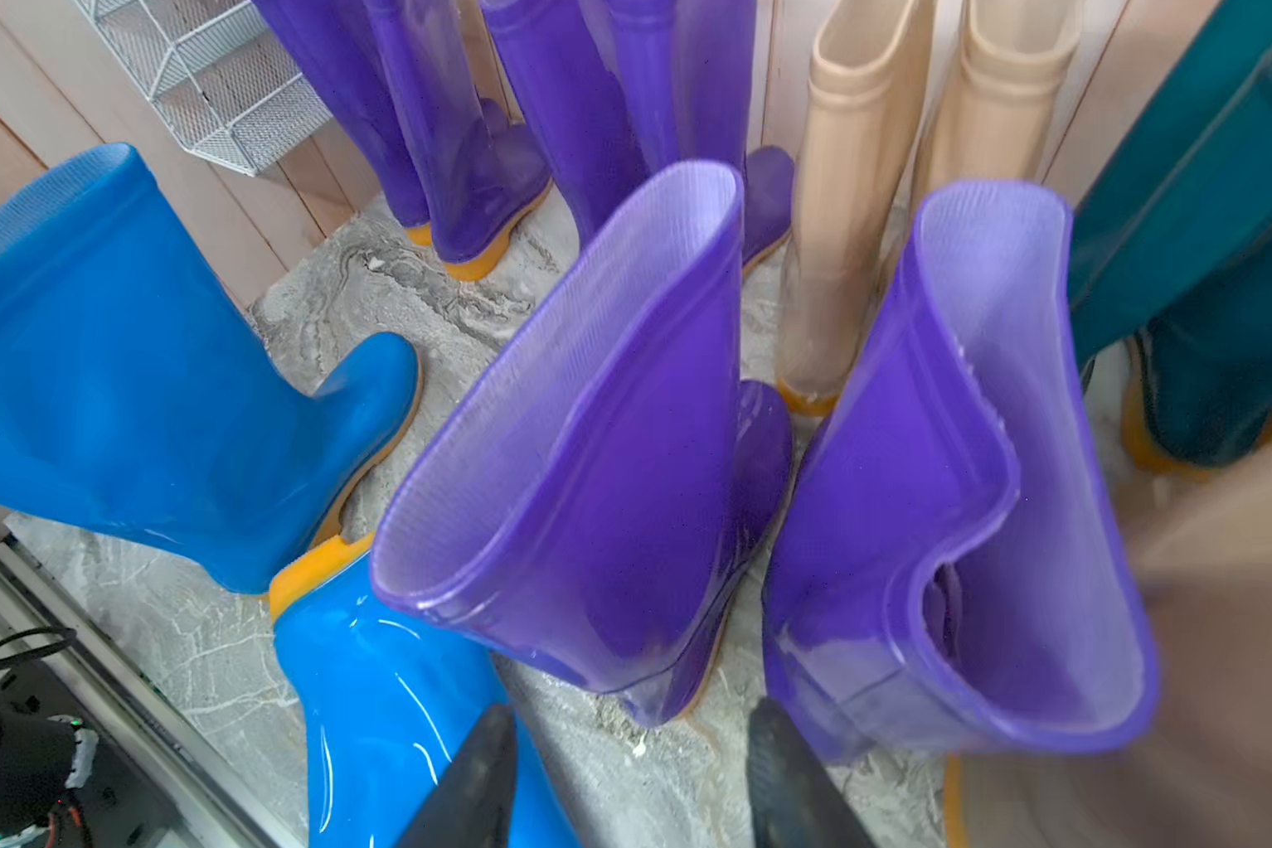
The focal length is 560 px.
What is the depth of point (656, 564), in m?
0.222
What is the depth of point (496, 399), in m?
0.162
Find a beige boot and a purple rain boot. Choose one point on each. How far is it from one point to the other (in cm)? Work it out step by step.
Beige boot: at (876, 37), depth ≈ 26.7 cm
Purple rain boot: at (588, 500), depth ≈ 16.5 cm
Difference across the image ≈ 23.3 cm
Depth difference = 26.7 - 16.5 = 10.2 cm
Distance = √(difference across the image² + depth difference²) = √(23.3² + 10.2²) = 25.4 cm
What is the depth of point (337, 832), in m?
0.309
